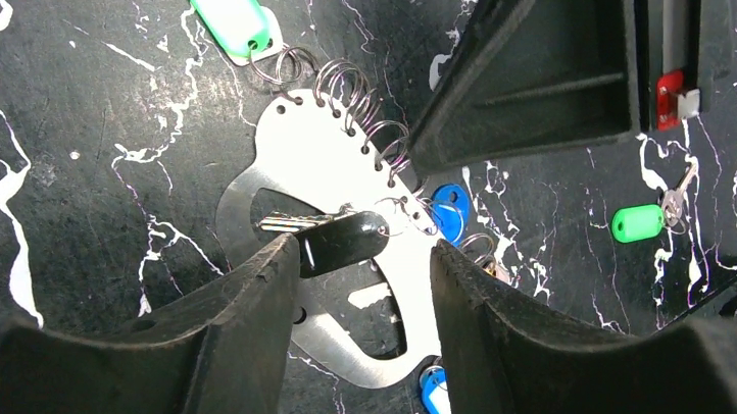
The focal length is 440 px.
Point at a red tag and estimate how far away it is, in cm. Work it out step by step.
Location: (671, 83)
Edges: (670, 72), (670, 127)
Apparent size = 127 - 72 = 55 px
Physical size ≈ 1.8 cm
Distance = focal length · physical size / apparent size = 440 · 1.8 / 55 = 14.4 cm
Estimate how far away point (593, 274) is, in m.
0.275
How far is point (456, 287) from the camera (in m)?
0.102
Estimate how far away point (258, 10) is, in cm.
17.9
